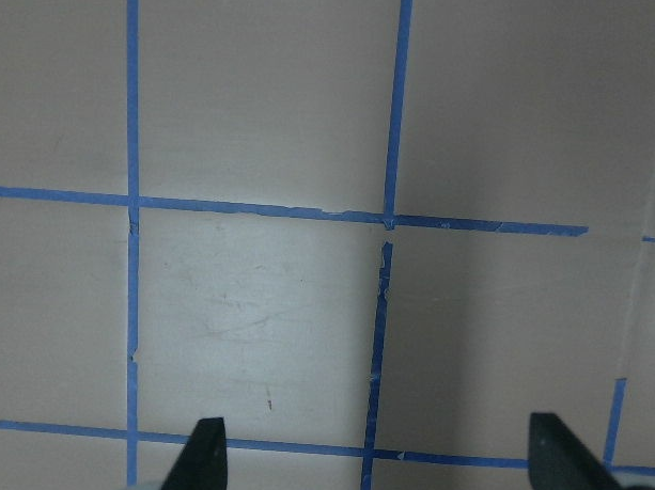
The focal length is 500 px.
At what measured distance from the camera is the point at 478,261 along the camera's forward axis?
1.533 feet

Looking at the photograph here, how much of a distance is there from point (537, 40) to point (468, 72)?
66 millimetres

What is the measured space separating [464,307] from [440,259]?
5.3cm

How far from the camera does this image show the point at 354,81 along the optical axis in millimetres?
445

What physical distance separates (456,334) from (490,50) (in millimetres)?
264

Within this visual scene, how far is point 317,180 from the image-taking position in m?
0.460

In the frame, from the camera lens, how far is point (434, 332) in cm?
48.0

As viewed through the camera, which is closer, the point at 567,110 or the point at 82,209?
the point at 567,110

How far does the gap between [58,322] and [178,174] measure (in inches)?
7.57

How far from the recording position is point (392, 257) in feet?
1.541

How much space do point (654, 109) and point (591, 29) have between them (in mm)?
92

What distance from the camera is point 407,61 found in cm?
44.1

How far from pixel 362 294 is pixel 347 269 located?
28 millimetres

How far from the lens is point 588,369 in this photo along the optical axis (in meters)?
0.481

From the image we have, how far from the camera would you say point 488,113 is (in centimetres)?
44.6

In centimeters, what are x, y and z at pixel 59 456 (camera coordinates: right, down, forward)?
(-27.7, 21.9, 51.3)

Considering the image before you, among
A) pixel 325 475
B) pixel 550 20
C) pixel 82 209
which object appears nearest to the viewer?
pixel 550 20

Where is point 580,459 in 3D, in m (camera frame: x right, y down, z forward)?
(0.060, 0.051, 0.116)

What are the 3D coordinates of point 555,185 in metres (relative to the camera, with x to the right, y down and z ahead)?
(0.210, -0.055, 0.454)

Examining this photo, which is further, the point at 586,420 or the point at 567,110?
the point at 586,420

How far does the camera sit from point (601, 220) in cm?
45.8

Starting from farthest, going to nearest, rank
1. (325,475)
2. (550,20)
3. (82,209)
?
(325,475), (82,209), (550,20)

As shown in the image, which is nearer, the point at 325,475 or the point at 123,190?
the point at 123,190
